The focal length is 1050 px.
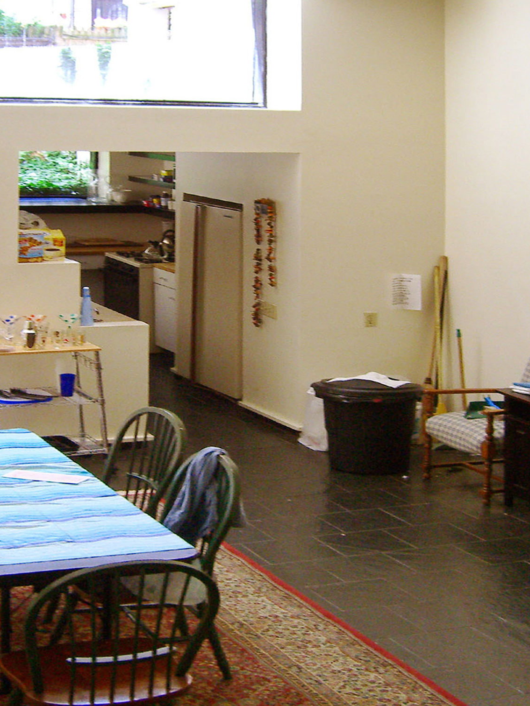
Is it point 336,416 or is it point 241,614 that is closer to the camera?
point 241,614

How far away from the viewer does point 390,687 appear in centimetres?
395

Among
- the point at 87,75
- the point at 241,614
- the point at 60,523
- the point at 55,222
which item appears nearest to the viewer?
the point at 60,523

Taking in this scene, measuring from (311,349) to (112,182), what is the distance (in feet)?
16.4

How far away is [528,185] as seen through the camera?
7.08 metres

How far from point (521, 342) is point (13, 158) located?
3.66 meters

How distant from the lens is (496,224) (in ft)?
24.4

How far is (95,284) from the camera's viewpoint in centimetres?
1183

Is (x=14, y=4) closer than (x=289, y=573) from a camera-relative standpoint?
No

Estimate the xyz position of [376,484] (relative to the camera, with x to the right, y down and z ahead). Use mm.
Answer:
(722, 852, 6788)

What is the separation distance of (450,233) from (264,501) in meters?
2.84

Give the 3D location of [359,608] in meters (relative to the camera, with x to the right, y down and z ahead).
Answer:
(0.43, 1.16, 4.76)

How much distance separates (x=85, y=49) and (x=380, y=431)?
3.37 metres

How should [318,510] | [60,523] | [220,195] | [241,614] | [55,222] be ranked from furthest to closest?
[55,222]
[220,195]
[318,510]
[241,614]
[60,523]

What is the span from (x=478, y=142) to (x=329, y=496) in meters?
2.90

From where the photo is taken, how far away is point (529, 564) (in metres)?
5.34

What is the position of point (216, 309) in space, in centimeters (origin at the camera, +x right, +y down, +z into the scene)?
(-43, -39, 930)

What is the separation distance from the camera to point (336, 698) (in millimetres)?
3857

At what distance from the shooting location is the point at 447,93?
796cm

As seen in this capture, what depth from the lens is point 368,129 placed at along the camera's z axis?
25.6 feet

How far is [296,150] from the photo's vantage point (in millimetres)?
7672

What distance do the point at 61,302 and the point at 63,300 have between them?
0.02 meters

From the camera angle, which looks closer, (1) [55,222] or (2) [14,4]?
(2) [14,4]
